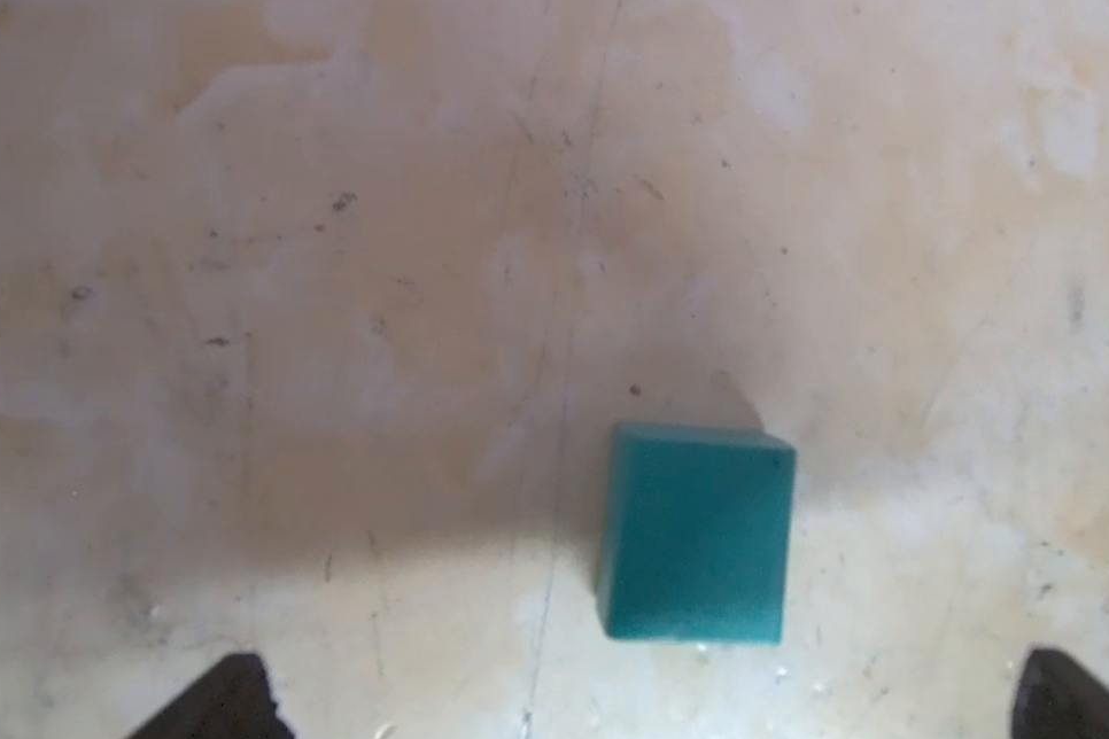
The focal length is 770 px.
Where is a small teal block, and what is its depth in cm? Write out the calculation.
Location: (690, 576)
Opposite edges: (607, 528), (787, 543)
Size in pixels = sqrt((787 - 607)**2 + (543 - 528)**2) = 181 px
Real size ~ 3.0 cm
Depth = focal length * real size / size in pixels = 770 * 3.0 / 181 = 12.8 cm
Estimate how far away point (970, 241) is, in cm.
15.2
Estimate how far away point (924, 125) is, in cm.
15.1
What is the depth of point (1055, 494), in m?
0.15
